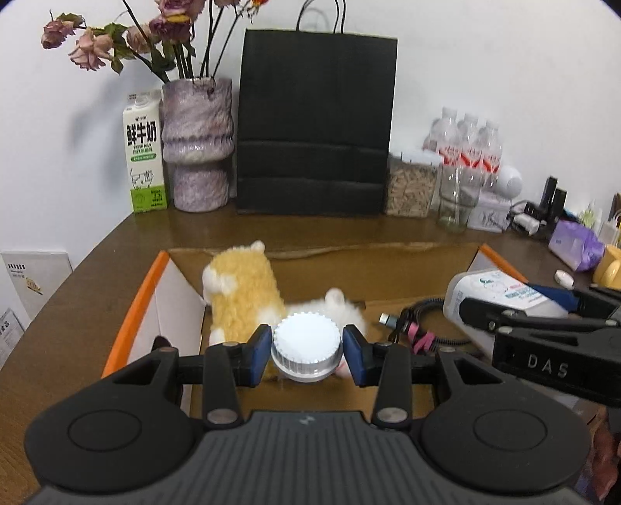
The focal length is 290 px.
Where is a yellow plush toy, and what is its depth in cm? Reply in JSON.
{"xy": [240, 290], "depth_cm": 20.0}
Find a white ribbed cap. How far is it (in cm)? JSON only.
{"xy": [307, 348], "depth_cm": 13.7}
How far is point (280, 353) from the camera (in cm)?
13.5
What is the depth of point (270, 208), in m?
0.50
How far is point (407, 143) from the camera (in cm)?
56.2
